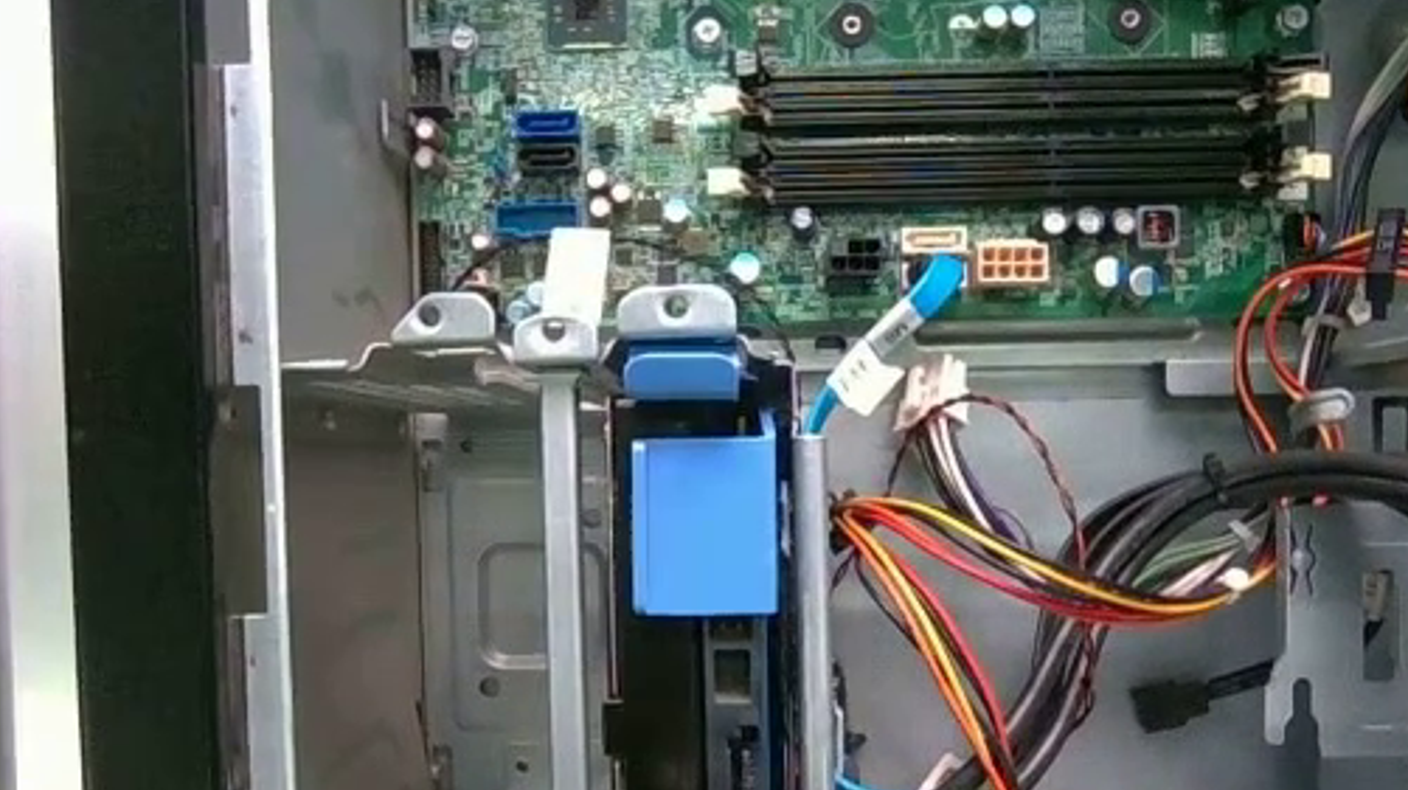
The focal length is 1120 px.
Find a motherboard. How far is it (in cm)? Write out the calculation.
Location: (810, 46)
Edge pixels: (414, 64), (1294, 64)
Size in the image = 1294 - 414 = 880 px
Physical size ≈ 23.1 cm
Depth = focal length × physical size / size in the image = 1120 × 23.1 / 880 = 29.4 cm
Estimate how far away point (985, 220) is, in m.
0.30
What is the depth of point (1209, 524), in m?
0.30
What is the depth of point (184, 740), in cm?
15.0
